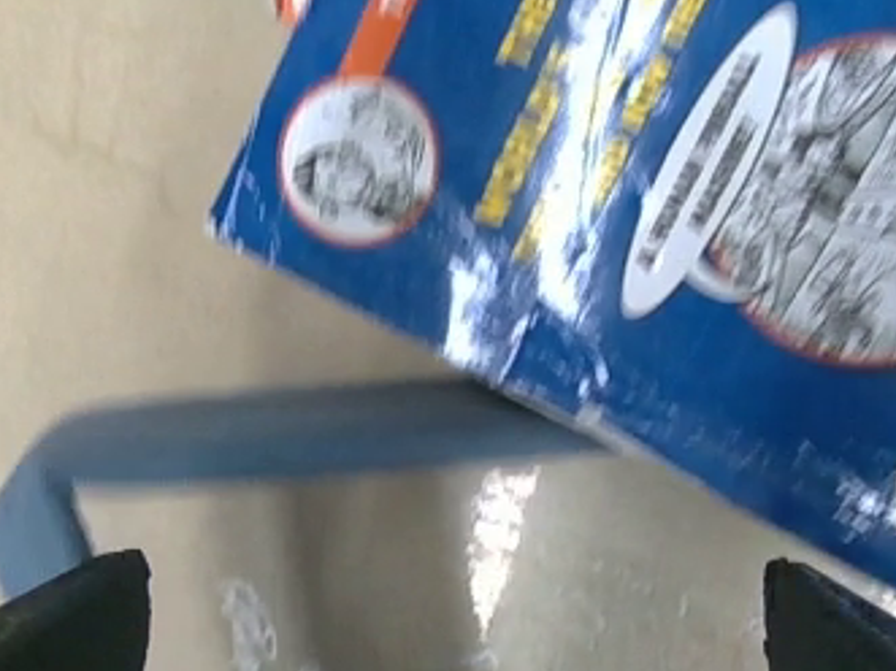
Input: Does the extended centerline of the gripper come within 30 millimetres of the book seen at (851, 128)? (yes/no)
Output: no
